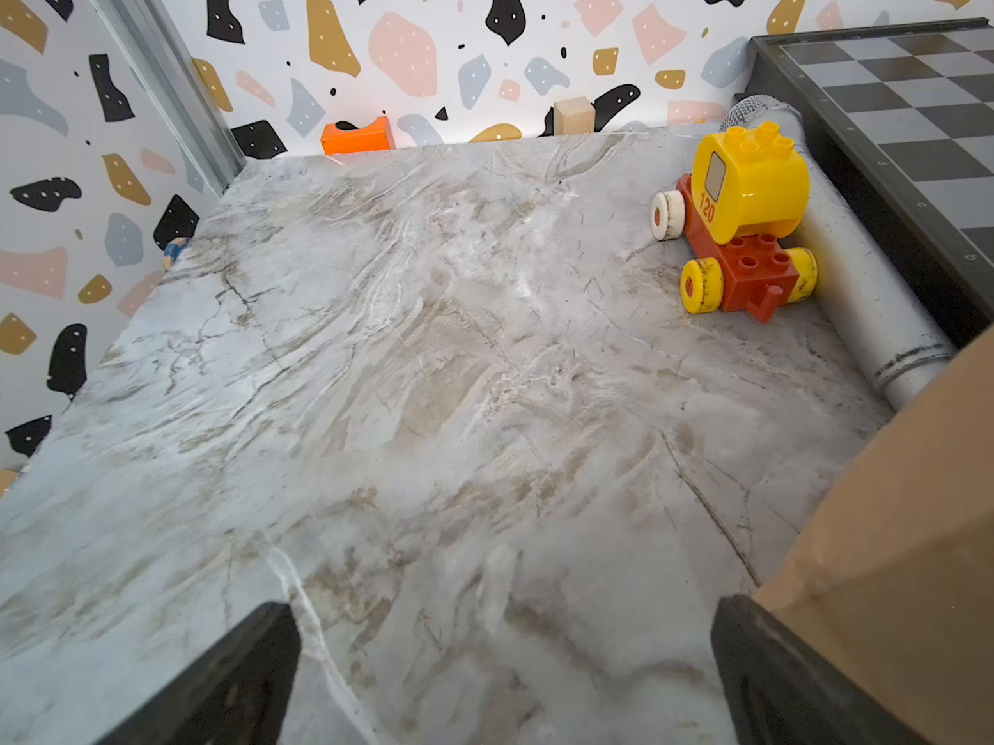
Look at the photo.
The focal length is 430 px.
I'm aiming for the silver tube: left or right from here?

right

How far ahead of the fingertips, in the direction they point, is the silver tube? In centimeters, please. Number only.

10.1

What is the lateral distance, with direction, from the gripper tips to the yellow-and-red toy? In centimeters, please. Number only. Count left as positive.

-11.0

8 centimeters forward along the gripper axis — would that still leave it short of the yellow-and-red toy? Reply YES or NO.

YES

